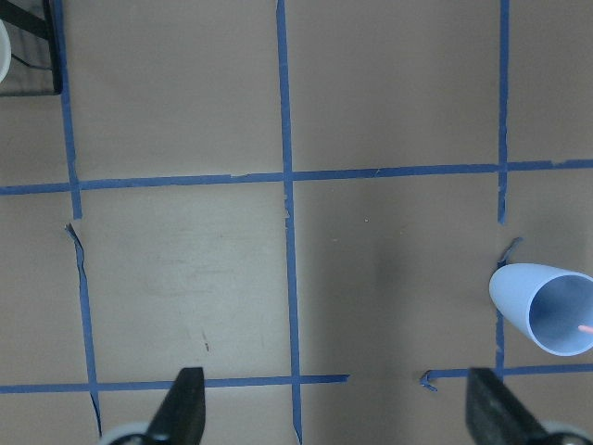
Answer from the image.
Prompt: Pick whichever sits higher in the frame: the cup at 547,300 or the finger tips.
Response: the cup at 547,300

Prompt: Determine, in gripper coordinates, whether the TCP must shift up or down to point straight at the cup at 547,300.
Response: down

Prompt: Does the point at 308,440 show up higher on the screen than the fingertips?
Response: no

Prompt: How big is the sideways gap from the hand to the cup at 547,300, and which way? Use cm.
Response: right: 25.6 cm

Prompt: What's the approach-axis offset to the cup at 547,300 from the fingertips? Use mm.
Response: approx. 305 mm

